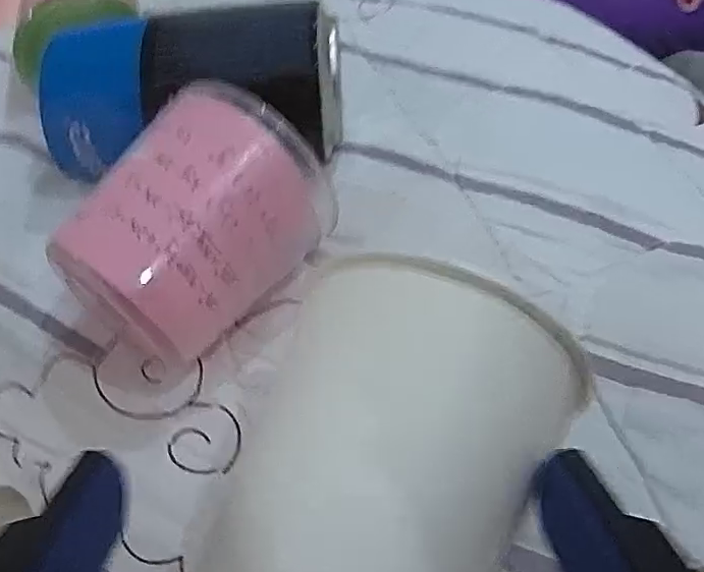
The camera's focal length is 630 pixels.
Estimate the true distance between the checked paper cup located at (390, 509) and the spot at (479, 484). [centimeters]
checked paper cup not visible
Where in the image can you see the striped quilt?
(597, 189)
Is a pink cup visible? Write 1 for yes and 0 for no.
1
